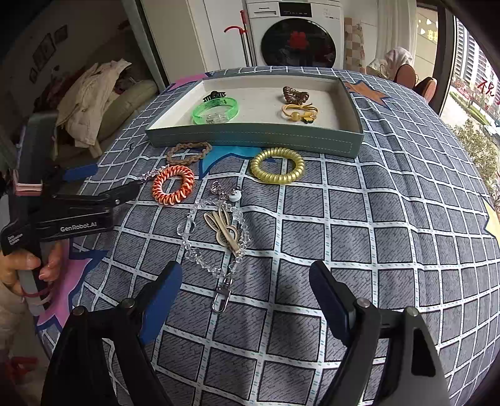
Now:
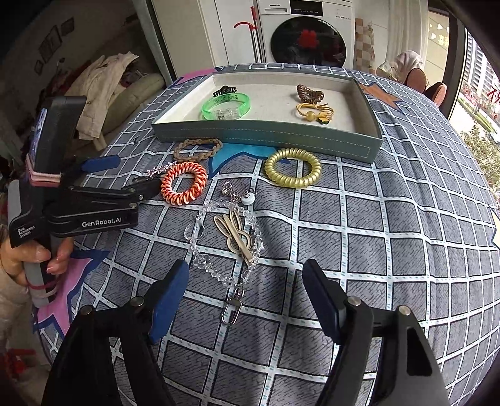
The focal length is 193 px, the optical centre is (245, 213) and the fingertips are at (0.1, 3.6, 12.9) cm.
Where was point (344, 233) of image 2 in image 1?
[327, 224]
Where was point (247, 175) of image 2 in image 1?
[234, 174]
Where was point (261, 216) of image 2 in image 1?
[247, 211]
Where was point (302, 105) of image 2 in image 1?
[288, 106]
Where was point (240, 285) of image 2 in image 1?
[228, 275]
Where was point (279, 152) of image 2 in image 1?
[264, 152]
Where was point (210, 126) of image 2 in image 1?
[200, 130]
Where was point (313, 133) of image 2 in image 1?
[296, 132]
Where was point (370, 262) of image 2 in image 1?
[354, 251]
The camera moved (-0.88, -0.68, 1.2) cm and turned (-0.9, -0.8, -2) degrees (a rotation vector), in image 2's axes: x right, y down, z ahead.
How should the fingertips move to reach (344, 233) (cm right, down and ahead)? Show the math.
Same point in image 1: (327, 224)
Lens distortion: too large to triangulate
Depth by eye ≈ 14.3 cm
Right of the camera ≈ 8.2 cm
Down from the camera ≈ 1.7 cm
From the fingertips = (right, down, depth) - fingertips = (8.2, 1.7, 14.3) - (0.1, 3.6, 12.9) = (8.1, -1.9, 1.4) cm
Between the fingers? no
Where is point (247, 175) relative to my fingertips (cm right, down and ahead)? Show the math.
Same point in image 1: (234, 174)
Lens distortion: small
Corrected for the turn = (234, 174) rotated by (0.9, 0.8, 2) degrees = (238, 171)
Parallax in x = 238 - 247 = -9 px, too small to triangulate
Depth by eye ≈ 18.2 cm
Right of the camera = (x - centre x) * depth / focal length = (247 - 245) * 18.2 / 193 = 0.2 cm
Down from the camera = (y - centre y) * depth / focal length = (175 - 213) * 18.2 / 193 = -3.6 cm
From the fingertips = (right, down, depth) - fingertips = (0.2, -3.6, 18.2) - (0.1, 3.6, 12.9) = (0.1, -7.2, 5.3) cm
Between the fingers? no
